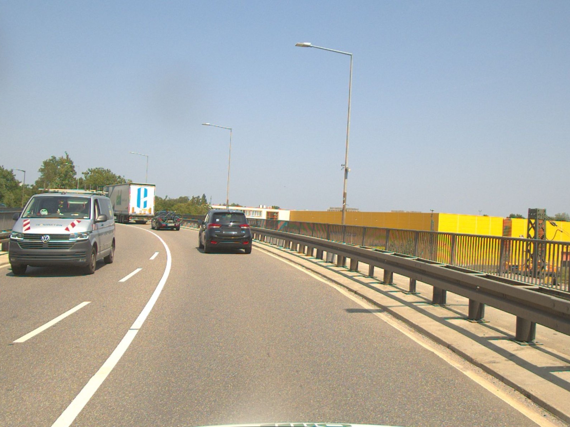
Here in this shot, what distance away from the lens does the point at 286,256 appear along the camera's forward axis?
63.9 feet

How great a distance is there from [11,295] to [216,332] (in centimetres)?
264

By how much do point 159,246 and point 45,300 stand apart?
15.2 metres

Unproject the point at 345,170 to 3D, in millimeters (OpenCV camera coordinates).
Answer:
(2732, -1865, 26159)

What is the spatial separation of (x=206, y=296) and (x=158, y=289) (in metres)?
1.30

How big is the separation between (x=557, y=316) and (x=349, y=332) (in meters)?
2.56

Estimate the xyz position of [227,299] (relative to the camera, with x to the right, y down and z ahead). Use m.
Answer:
(-0.98, 1.41, 9.81)

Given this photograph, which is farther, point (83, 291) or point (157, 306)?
point (83, 291)

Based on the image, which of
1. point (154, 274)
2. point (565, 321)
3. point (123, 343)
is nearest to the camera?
point (565, 321)

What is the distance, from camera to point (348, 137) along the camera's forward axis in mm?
26222

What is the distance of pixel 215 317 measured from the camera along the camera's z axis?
8168mm

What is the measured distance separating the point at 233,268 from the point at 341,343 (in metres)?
9.17

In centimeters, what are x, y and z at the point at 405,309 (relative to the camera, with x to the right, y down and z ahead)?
(178, 136, 857)

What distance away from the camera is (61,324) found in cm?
755

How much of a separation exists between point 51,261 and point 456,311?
31.9 feet

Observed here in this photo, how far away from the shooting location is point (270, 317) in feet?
26.9

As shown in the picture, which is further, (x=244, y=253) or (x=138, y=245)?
(x=138, y=245)

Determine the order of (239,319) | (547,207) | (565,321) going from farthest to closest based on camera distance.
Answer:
1. (547,207)
2. (239,319)
3. (565,321)

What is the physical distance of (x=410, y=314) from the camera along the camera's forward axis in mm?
8161

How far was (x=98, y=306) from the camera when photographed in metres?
8.97

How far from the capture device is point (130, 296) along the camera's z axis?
1004 centimetres

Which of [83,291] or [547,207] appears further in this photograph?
[547,207]

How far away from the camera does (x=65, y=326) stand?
24.0ft
